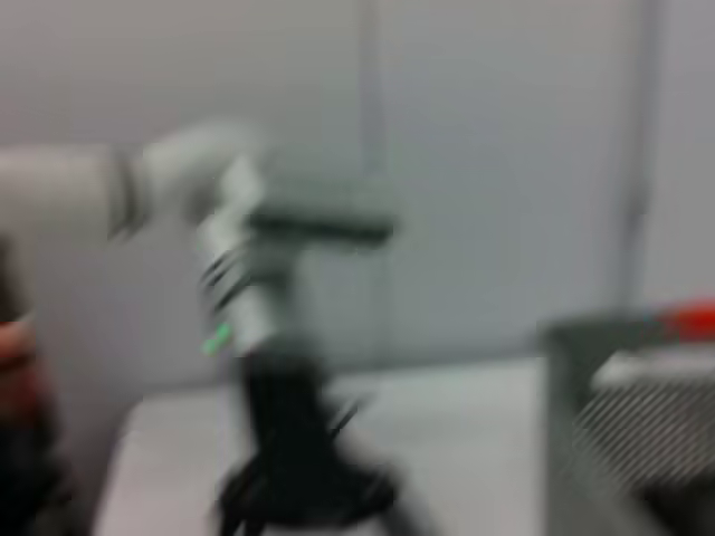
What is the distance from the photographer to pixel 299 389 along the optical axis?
448 mm

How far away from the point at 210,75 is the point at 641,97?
45.4 centimetres

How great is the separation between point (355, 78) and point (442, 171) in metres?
0.138

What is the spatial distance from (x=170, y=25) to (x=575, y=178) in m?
0.457

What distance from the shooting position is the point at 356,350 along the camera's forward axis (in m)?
0.799

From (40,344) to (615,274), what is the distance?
65.6cm

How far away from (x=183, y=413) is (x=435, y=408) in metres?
0.276

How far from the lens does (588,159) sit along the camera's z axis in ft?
2.499

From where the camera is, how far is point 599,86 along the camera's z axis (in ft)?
2.412

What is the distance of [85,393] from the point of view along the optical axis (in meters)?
0.753

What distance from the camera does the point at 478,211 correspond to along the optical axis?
2.500ft

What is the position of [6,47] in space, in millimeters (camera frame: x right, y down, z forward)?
(-324, -202, 616)

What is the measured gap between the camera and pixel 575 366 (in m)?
0.514

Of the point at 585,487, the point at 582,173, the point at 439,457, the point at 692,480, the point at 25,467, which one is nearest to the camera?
the point at 585,487

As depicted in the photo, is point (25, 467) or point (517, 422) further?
point (25, 467)

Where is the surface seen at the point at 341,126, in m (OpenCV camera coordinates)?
(-0.024, -0.148, 0.698)

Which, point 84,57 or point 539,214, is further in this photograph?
point 539,214

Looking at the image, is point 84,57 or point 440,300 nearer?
point 84,57

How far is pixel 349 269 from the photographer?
75.8 centimetres

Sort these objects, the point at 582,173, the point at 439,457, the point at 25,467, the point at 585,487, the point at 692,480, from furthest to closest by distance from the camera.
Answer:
the point at 25,467 → the point at 582,173 → the point at 439,457 → the point at 692,480 → the point at 585,487

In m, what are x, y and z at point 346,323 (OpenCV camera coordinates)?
(-0.021, 0.061, 0.784)

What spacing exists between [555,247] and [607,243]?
0.208 feet

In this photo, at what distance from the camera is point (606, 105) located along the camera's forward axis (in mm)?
743
